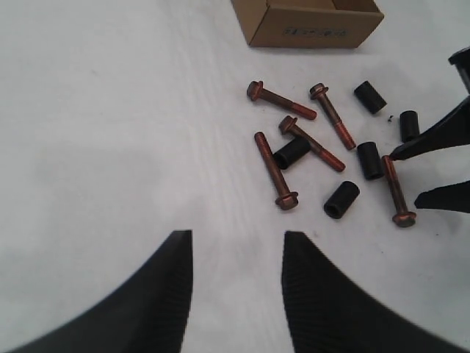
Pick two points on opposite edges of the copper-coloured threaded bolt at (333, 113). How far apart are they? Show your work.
Physical size ≈ 7.3 cm
Opposite edges: (315, 86), (355, 144)
Size in pixels = √((355 − 315)² + (144 − 86)²) = 70 px
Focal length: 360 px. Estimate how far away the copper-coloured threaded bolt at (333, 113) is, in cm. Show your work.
Depth = focal length × physical size ÷ size in pixels = 360 × 7.3 ÷ 70 = 37.5 cm
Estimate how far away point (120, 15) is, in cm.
36.9
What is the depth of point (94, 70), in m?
0.325
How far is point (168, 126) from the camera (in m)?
0.322
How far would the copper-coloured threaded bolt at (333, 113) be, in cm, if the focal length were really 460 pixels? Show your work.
Depth = focal length × physical size ÷ size in pixels = 460 × 7.3 ÷ 70 = 48.0 cm
